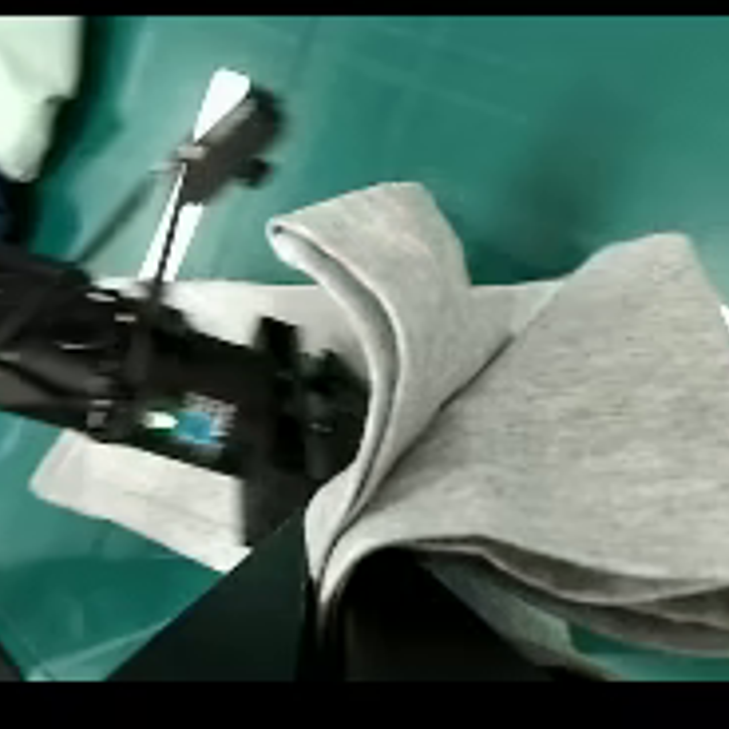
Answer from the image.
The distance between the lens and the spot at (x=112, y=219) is 23.1 in.
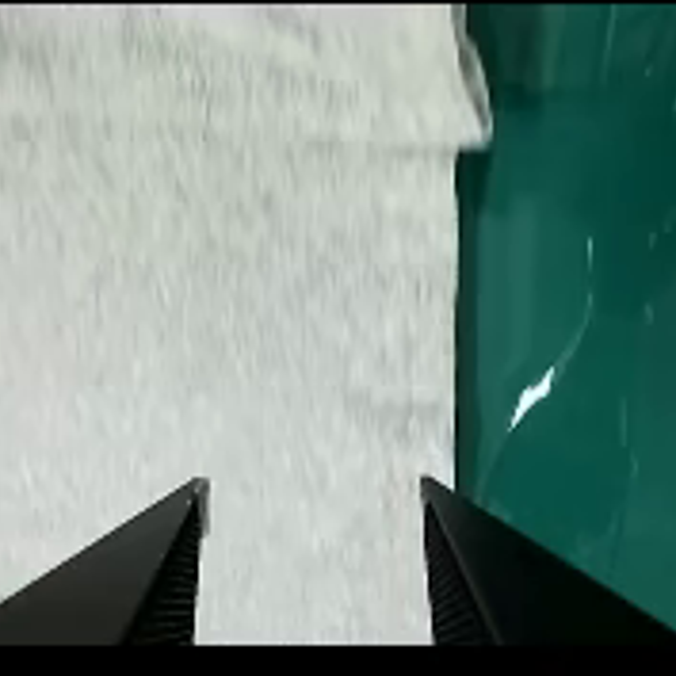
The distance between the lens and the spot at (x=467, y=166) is 9.0 in.
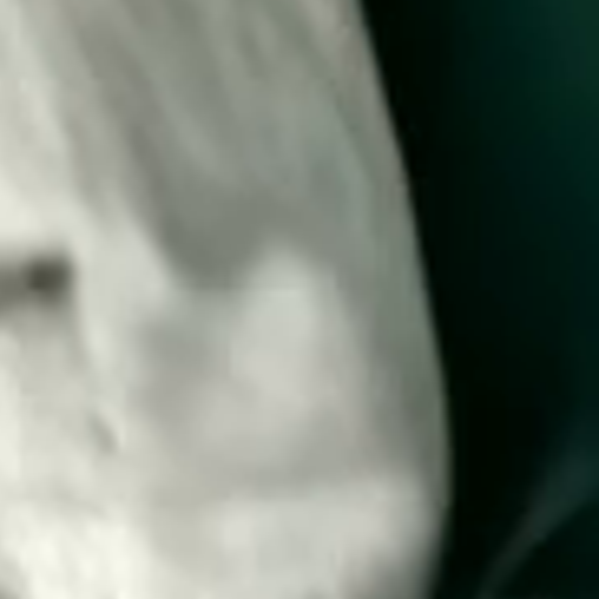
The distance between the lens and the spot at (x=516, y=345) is 4.9 in.
